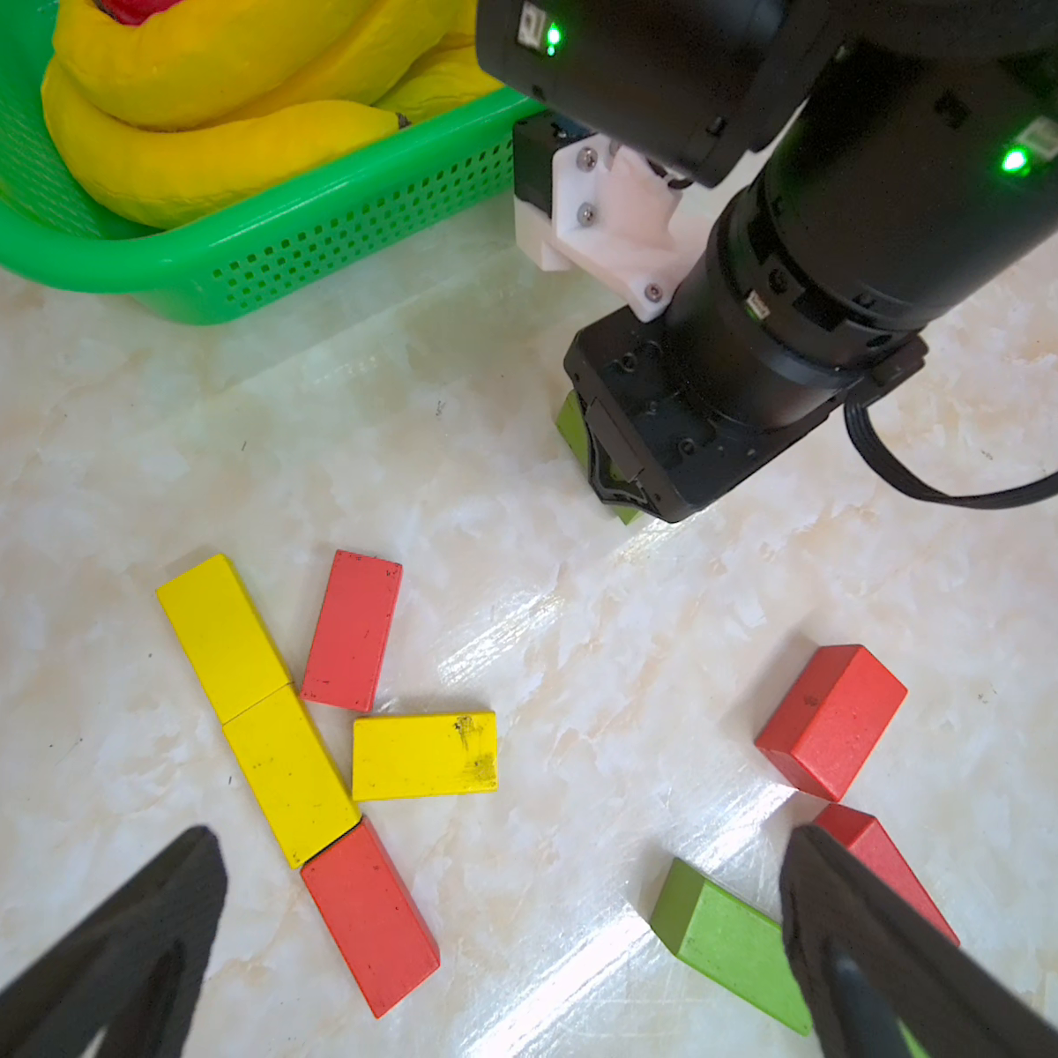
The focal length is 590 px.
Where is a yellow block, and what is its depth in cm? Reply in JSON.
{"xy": [415, 755], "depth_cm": 24.6}
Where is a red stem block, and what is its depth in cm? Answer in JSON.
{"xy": [345, 663], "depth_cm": 25.0}
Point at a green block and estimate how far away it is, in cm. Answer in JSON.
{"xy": [709, 927], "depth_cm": 23.4}
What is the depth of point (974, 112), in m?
0.09
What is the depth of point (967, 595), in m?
0.31
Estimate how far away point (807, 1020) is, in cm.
23.3
